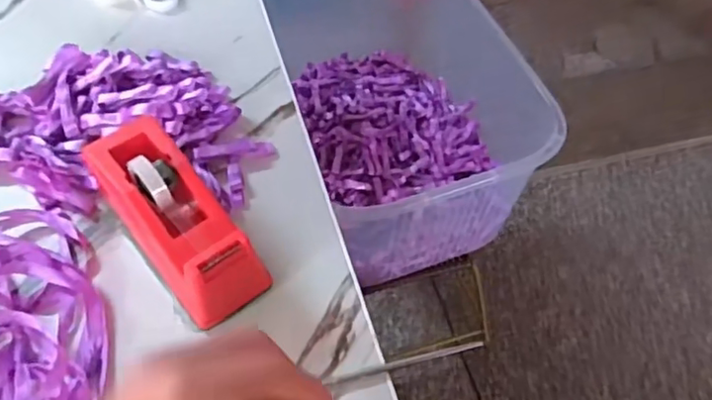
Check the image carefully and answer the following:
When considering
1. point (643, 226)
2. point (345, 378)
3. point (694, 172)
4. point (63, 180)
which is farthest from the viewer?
point (694, 172)

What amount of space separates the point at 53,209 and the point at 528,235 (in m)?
1.14

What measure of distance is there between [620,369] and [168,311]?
3.525ft

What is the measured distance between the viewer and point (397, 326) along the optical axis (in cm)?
123.5

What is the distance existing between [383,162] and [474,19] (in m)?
0.27

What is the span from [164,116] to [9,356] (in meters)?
0.21

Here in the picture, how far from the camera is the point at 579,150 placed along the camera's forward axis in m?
1.81

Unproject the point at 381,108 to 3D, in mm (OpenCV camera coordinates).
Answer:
(40, -144, 932)

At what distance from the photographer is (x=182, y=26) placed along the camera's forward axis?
627mm

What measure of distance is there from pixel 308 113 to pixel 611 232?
2.883 feet

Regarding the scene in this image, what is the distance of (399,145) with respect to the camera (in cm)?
90.2

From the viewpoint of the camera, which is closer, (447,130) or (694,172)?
(447,130)

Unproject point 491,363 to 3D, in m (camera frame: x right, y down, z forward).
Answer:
(0.273, 0.329, 1.190)

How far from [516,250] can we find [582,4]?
3.512 feet

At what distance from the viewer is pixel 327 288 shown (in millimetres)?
443

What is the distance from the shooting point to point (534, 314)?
4.268ft

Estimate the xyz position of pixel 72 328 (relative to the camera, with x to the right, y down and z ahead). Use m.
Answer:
(-0.198, 0.089, 0.413)

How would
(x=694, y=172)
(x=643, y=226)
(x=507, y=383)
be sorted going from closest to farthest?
(x=507, y=383), (x=643, y=226), (x=694, y=172)

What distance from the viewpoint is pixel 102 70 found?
0.53m

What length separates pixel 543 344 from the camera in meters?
1.25

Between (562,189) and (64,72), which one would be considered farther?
(562,189)

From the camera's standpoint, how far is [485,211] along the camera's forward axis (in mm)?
847

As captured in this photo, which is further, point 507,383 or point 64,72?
point 507,383
